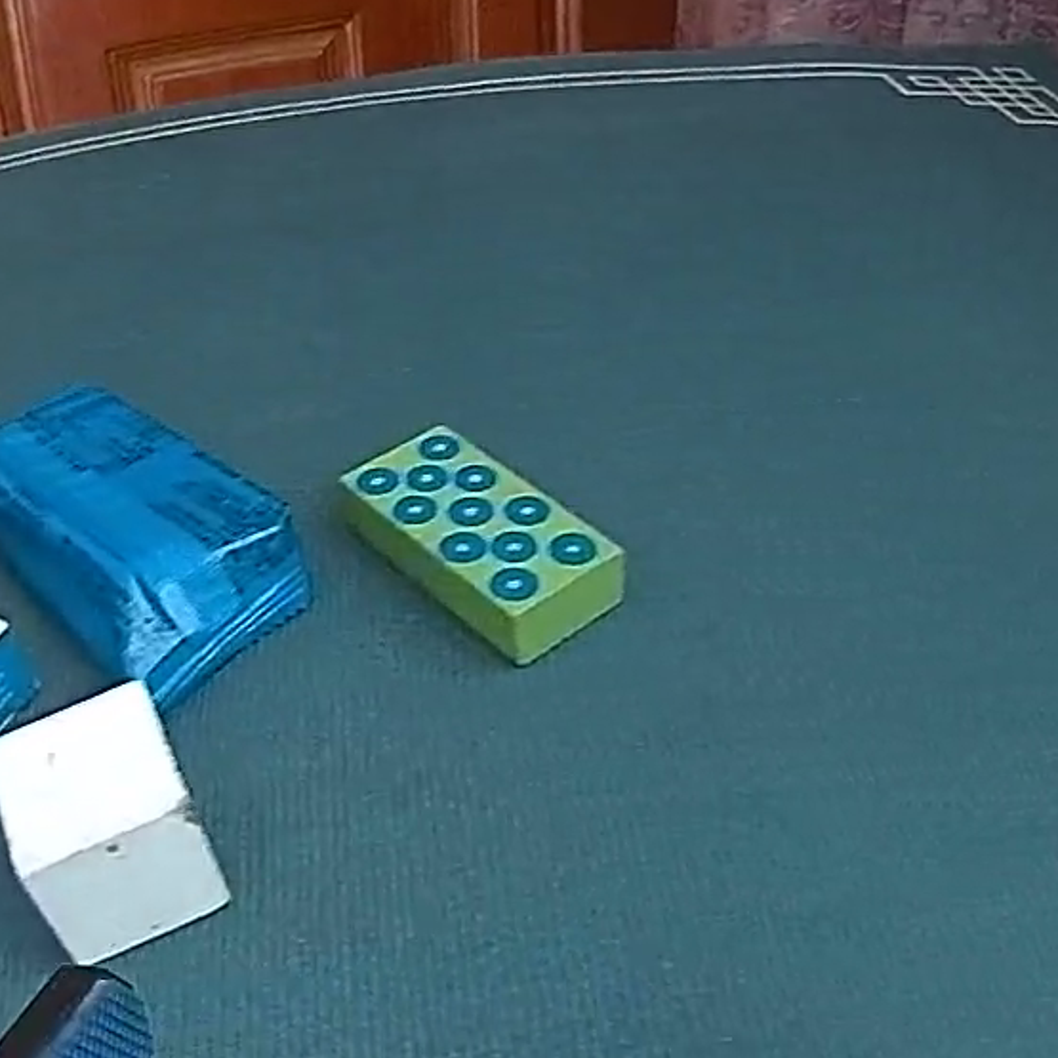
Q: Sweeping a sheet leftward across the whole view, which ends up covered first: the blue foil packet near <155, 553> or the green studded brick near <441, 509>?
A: the green studded brick
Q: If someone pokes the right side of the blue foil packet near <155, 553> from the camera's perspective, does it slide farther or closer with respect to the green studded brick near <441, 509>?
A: farther
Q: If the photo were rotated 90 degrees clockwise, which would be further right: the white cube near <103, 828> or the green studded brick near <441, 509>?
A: the green studded brick
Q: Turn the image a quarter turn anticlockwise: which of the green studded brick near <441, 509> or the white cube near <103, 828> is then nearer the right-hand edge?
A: the white cube
